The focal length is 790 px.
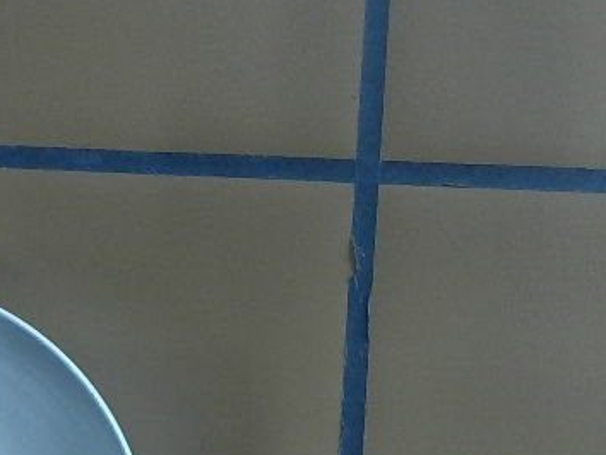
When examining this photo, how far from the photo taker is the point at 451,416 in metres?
0.338

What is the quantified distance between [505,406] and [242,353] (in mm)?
114

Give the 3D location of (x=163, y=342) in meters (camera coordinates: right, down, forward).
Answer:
(-0.061, 0.051, 0.343)

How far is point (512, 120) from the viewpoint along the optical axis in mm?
342

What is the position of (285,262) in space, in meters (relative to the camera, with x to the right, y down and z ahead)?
(-0.008, 0.015, 0.342)

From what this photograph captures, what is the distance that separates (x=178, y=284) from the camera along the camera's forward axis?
1.126 feet

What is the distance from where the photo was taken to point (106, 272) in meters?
0.345

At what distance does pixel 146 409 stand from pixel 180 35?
0.165m

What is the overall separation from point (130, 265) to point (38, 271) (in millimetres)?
42

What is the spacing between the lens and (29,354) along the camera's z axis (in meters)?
0.330

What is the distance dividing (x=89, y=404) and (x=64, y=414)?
0.051 feet

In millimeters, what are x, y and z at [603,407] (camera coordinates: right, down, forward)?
(125, 76, 336)

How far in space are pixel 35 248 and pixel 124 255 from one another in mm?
41

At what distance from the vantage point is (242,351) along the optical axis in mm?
341

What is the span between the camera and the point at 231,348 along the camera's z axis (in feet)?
1.121

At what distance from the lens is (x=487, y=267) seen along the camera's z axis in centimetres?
34.0

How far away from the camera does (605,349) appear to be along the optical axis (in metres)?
0.337

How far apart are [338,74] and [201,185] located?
7.6 centimetres
